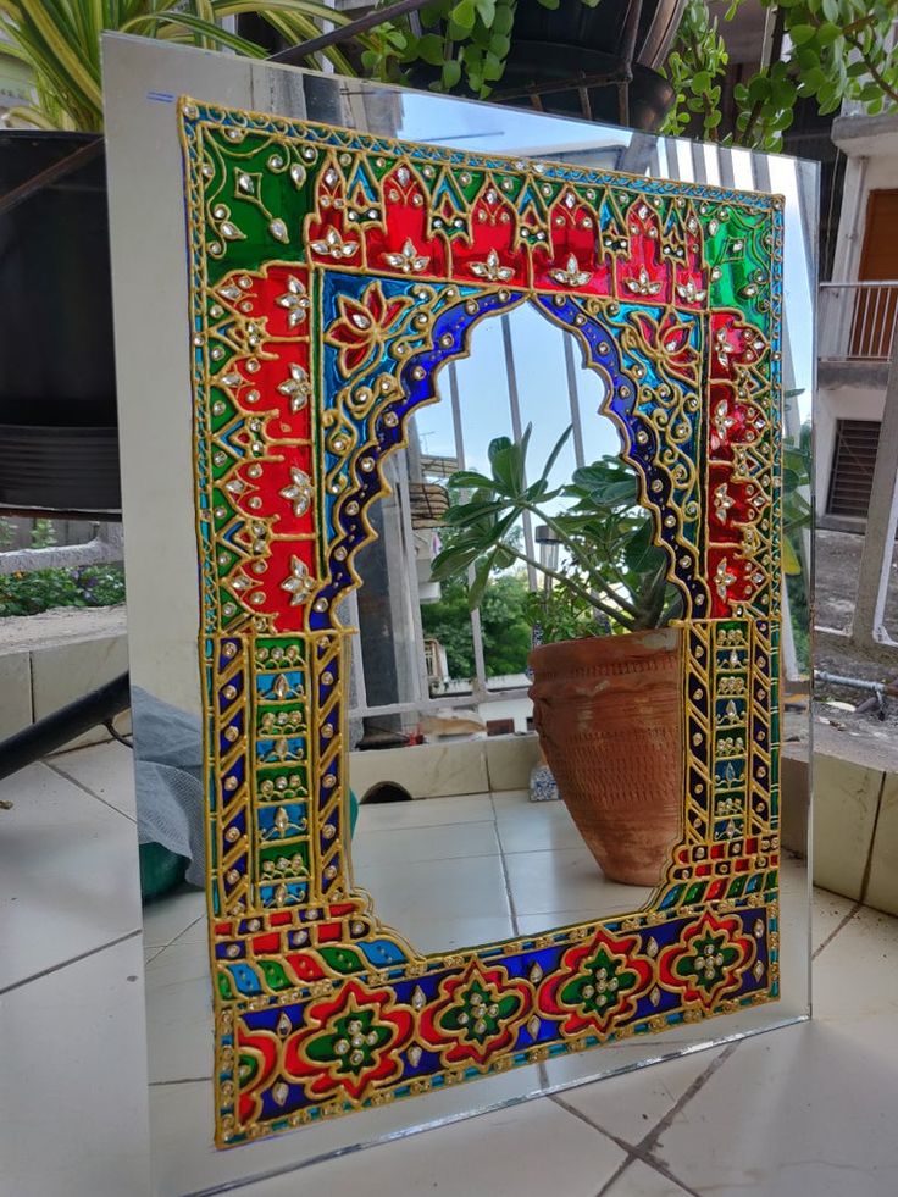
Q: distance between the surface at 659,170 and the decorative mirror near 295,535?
The distance is about 9.3 inches.
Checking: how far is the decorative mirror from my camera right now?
Approximately 23.9 inches.
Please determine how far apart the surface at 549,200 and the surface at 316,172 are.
Somewhere around 4.2 inches.
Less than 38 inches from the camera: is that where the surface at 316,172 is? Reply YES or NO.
YES
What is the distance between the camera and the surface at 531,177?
It's 25.1 inches away.
